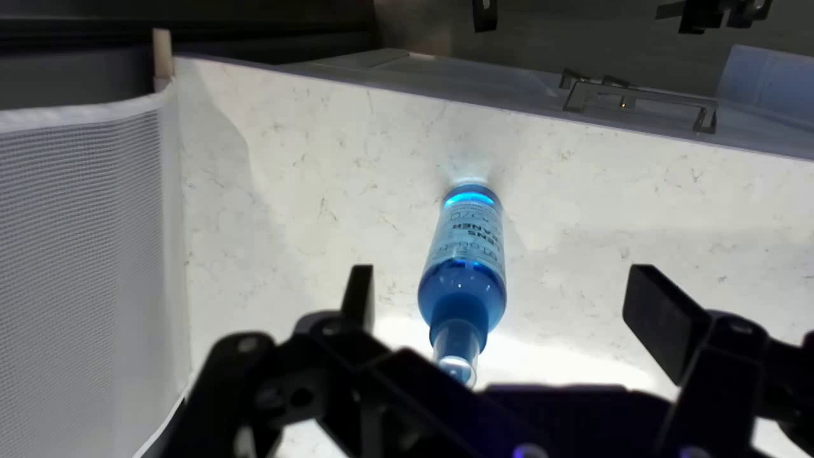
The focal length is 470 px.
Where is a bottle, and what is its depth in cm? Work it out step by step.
Location: (468, 248)
Endpoints: (423, 269), (506, 292)
Span in pixels = sqrt((506 - 423)**2 + (292 - 269)**2) = 86 px
True span ~ 4.4 cm
Depth = focal length * true span / span in pixels = 470 * 4.4 / 86 = 24.0 cm
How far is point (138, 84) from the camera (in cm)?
35.5
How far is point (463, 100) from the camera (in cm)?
34.5
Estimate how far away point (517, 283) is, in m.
0.394
